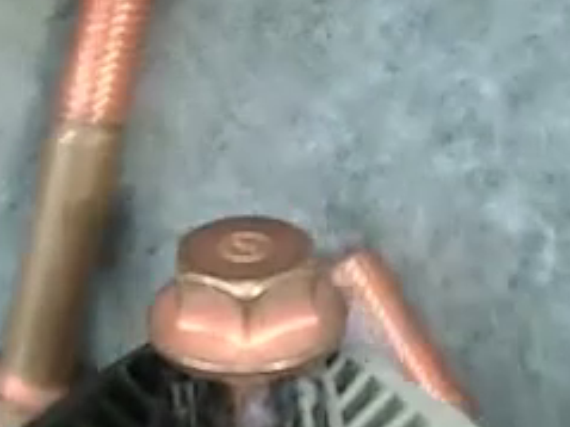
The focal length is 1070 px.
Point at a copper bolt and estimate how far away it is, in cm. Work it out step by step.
Position in the image: (366, 275)
Edges: (347, 256), (466, 409)
Size in pixels = sqrt((466 - 347)**2 + (409 - 256)**2) = 194 px
Actual size ~ 2.7 cm
Depth = focal length * actual size / size in pixels = 1070 * 2.7 / 194 = 14.9 cm
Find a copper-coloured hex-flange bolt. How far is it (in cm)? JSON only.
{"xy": [249, 311], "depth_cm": 11.2}
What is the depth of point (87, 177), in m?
0.138
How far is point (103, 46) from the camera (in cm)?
13.1
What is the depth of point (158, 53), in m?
0.136
